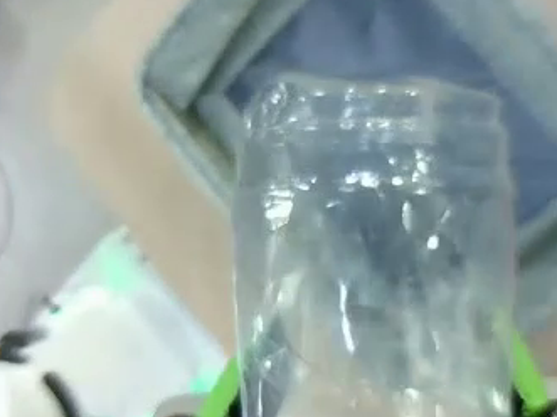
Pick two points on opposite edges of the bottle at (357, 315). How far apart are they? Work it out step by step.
Actual span ≈ 5.1 cm
Edge pixels: (238, 315), (510, 315)
Span in pixels = 510 - 238 = 272 px
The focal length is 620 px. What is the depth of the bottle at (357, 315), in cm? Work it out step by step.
Distance from the camera = focal length · actual span / span in pixels = 620 · 5.1 / 272 = 11.6 cm
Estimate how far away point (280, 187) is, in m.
0.115
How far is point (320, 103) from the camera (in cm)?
11.7
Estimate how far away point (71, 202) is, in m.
1.575
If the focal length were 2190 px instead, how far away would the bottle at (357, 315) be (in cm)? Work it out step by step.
Distance from the camera = focal length · actual span / span in pixels = 2190 · 5.1 / 272 = 41.1 cm
